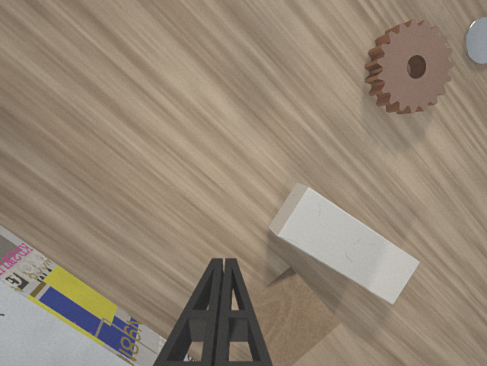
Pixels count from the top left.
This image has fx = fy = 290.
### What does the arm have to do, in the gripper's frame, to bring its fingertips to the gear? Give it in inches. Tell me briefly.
Shift 4.0 inches right, 2.8 inches up and 3.0 inches forward.

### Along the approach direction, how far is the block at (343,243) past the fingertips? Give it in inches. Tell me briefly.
It's 1.2 inches.

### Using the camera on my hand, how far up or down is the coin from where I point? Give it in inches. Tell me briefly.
I'd say 3.2 inches up.

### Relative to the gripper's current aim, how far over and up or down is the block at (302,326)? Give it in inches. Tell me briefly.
Move 1.3 inches right and 1.0 inches down to align with the block at (302,326).

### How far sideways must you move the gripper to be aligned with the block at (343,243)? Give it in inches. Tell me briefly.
It's 2.3 inches right.

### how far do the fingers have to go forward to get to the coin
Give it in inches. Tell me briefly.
3.8 inches along the approach axis.

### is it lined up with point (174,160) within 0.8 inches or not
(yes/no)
no

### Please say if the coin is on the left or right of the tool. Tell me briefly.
Right, that's it.

